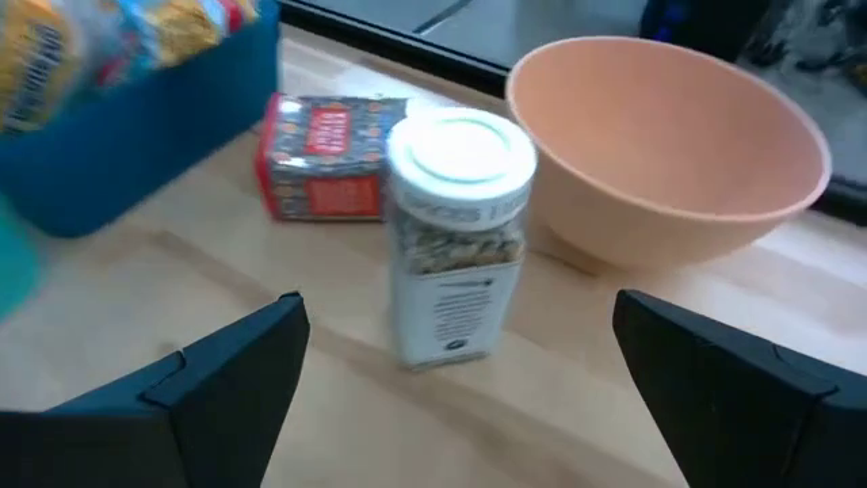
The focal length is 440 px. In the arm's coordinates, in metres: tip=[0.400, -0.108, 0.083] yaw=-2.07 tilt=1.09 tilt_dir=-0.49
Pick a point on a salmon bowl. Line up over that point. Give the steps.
Salmon bowl: pixel (671, 143)
Where the gripper would land: (458, 441)
Offset right in the picture ≈ 0.133 m
Offset up in the picture ≈ 0.159 m
Picture right, in the arm's axes = (cos(yaw), sin(yaw)) = (cos(-2.07), sin(-2.07)) = (-0.479, -0.878)
Picture up, in the arm's axes = (-sin(yaw), cos(yaw)) = (0.878, -0.479)
Move = offset right · picture right + offset up · picture up = 0.133 · (-0.479, -0.878) + 0.159 · (0.878, -0.479) = (0.076, -0.193) m
Goal = tip + move = (0.400, -0.108) + (0.076, -0.193) = (0.476, -0.301) m
Length of the move = √(0.076² + (-0.193)²) = 0.207 m
Lined up already (within 0.02 m)? 0.207 ≥ 0.02, so no
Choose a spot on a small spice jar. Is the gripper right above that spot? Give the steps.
Small spice jar: pixel (461, 237)
Where the gripper would land: (458, 441)
Offset right in the picture ≈ -0.001 m
Offset up in the picture ≈ 0.029 m
Picture right, in the arm's axes = (cos(yaw), sin(yaw)) = (cos(-2.07), sin(-2.07)) = (-0.479, -0.878)
Picture up, in the arm's axes = (-sin(yaw), cos(yaw)) = (0.878, -0.479)
Move = offset right · picture right + offset up · picture up = -0.001 · (-0.479, -0.878) + 0.029 · (0.878, -0.479) = (0.026, -0.013) m
Goal = tip + move = (0.400, -0.108) + (0.026, -0.013) = (0.426, -0.121) m
Length of the move = √(0.026² + (-0.013)²) = 0.029 m
Lined up (within 0.02 m)? 0.029 ≥ 0.02, so no
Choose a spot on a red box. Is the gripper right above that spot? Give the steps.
Red box: pixel (332, 157)
Where the gripper would land: (458, 441)
Offset right in the picture ≈ -0.060 m
Offset up in the picture ≈ 0.123 m
Picture right, in the arm's axes = (cos(yaw), sin(yaw)) = (cos(-2.07), sin(-2.07)) = (-0.479, -0.878)
Picture up, in the arm's axes = (-sin(yaw), cos(yaw)) = (0.878, -0.479)
Move = offset right · picture right + offset up · picture up = -0.060 · (-0.479, -0.878) + 0.123 · (0.878, -0.479) = (0.137, -0.006) m
Goal = tip + move = (0.400, -0.108) + (0.137, -0.006) = (0.537, -0.114) m
Length of the move = √(0.137² + (-0.006)²) = 0.137 m
Lined up (within 0.02 m)? 0.137 ≥ 0.02, so no
